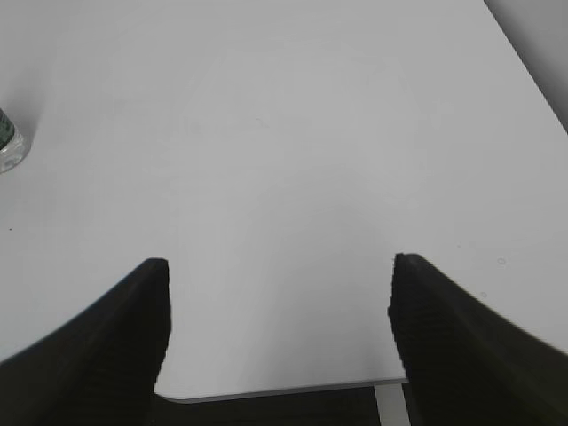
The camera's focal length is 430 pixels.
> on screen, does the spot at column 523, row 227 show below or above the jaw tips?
In the photo, the spot at column 523, row 227 is above the jaw tips.
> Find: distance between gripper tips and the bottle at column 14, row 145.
0.419 m from the fingertips.
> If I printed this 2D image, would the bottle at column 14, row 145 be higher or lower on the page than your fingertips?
The bottle at column 14, row 145 is higher in the 2D image.
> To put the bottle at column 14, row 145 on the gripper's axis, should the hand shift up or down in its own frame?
Move the gripper down.
